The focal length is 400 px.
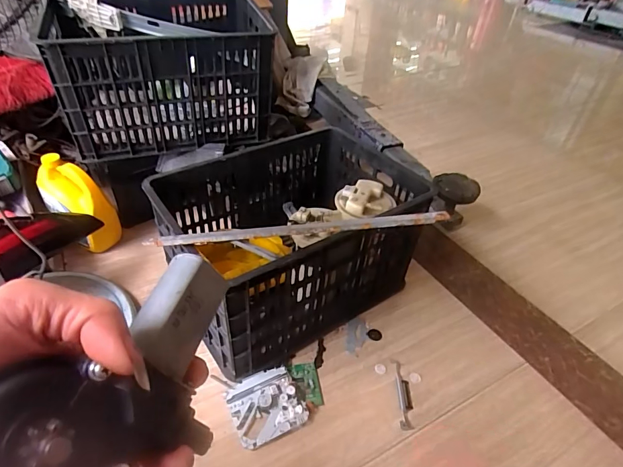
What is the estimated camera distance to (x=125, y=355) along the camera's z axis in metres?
0.17

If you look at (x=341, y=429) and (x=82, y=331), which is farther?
(x=341, y=429)

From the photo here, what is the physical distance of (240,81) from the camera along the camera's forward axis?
3.107 ft

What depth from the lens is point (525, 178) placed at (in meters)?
1.39

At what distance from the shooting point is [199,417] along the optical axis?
0.69 m

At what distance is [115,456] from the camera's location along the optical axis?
0.564ft

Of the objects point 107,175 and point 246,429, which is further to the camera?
point 107,175

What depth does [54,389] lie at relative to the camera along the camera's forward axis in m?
0.16

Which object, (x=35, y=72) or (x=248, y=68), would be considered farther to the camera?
(x=35, y=72)

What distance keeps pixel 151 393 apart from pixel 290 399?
56.5 centimetres

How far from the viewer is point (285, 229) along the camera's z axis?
59.9 cm

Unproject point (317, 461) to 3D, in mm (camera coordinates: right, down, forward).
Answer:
(8, 374, 651)

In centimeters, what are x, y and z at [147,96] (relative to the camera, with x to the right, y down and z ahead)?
(-35.4, -29.5, 83.5)

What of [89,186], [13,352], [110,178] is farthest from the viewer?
[110,178]

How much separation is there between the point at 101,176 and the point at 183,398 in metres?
0.97

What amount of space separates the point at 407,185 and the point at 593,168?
103.8 cm

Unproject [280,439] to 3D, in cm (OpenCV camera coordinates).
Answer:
(-5.4, 35.0, 67.2)

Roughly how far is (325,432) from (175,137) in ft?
2.40

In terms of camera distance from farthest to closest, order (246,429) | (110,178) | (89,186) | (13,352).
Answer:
(110,178)
(89,186)
(246,429)
(13,352)

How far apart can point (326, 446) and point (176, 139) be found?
2.432 ft

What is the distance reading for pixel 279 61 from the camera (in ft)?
5.47

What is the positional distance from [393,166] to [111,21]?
2.294ft

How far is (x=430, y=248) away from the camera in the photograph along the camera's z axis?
1.06 m
